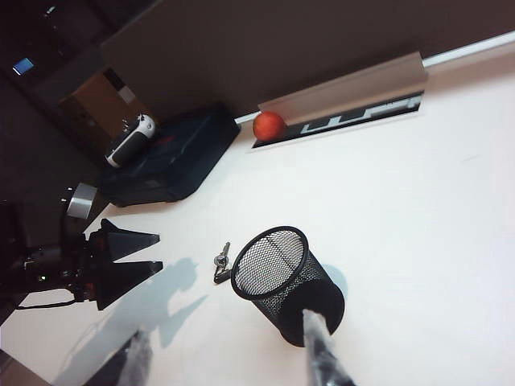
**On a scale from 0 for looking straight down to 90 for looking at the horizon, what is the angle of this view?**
61°

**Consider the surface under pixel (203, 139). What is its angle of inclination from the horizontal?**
89°

